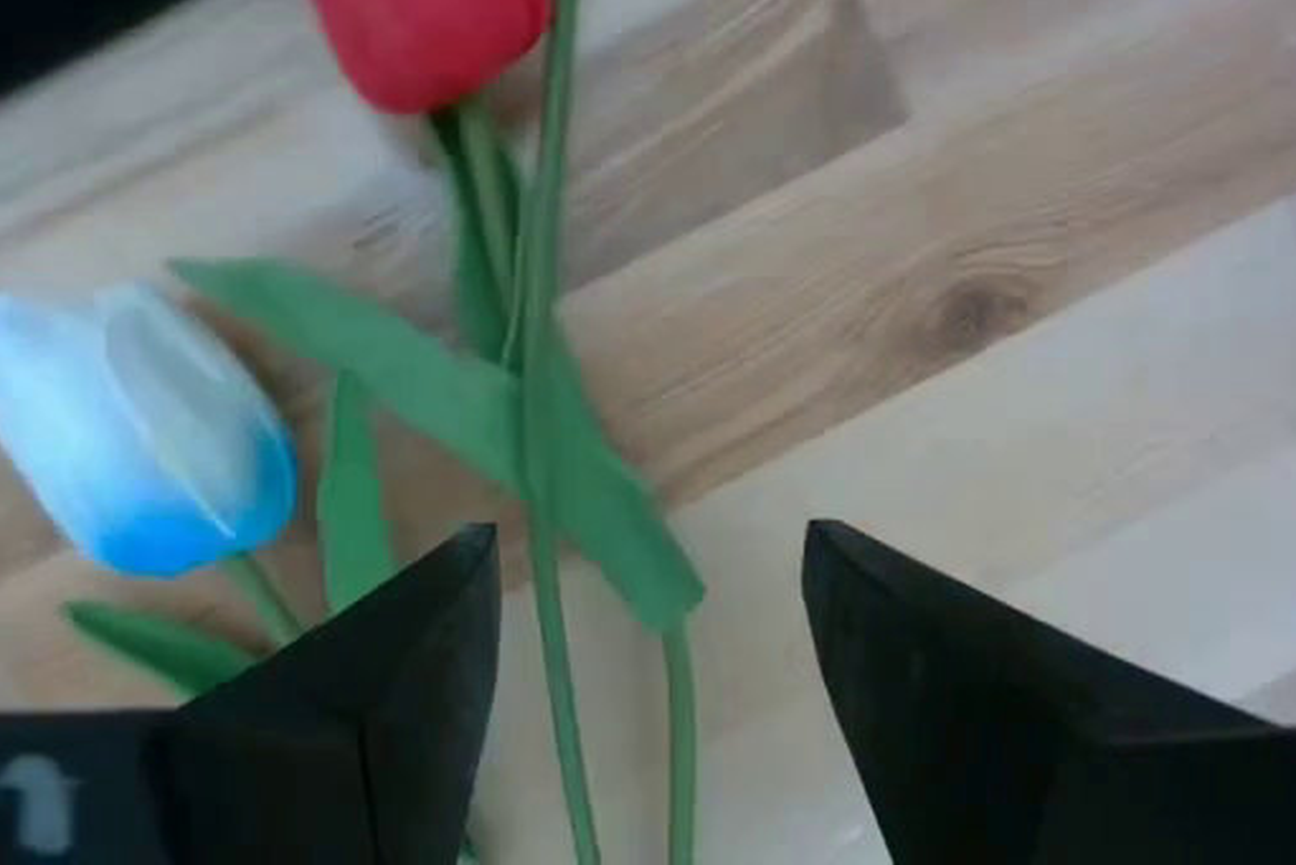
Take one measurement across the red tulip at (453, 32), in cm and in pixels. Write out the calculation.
Physical size ~ 3.1 cm
Opposite edges: (325, 32), (541, 32)
Apparent size = 541 - 325 = 216 px
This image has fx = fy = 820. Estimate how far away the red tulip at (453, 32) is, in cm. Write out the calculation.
Distance from the camera = focal length * physical size / apparent size = 820 * 3.1 / 216 = 11.8 cm
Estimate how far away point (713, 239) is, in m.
0.147
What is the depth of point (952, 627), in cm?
7.3
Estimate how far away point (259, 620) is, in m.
0.146
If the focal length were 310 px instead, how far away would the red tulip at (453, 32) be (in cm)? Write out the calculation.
Distance from the camera = focal length * physical size / apparent size = 310 * 3.1 / 216 = 4.4 cm
